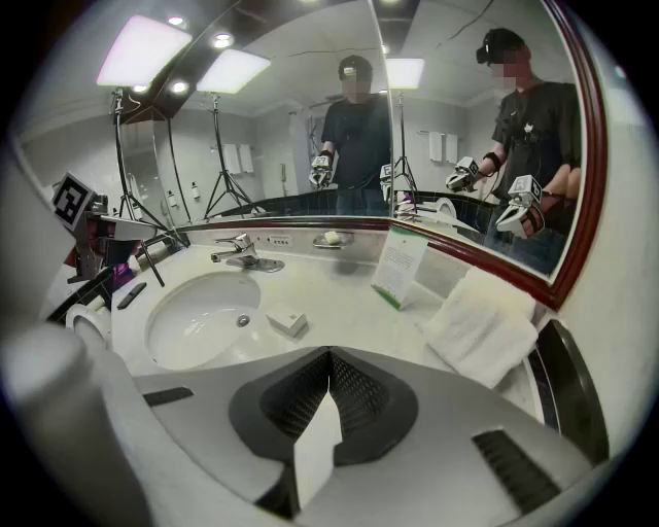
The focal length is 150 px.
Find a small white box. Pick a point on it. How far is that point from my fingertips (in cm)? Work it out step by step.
Where the fingertips would meet: at (321, 340), depth: about 10.7 cm
Small white box: at (289, 321), depth: about 25.6 cm
Ahead = object depth - fingertip depth = 25.6 - 10.7 = 14.9 cm
Right of the fingertips: about -6.5 cm
Down from the fingertips: about 4.1 cm
Total distance = sqrt(ahead^2 + right^2 + down^2) = sqrt(14.9^2 + (-6.5)^2 + 4.1^2) = 16.8 cm
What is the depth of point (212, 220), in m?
0.672
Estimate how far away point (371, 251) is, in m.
0.430
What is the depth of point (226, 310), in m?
0.500
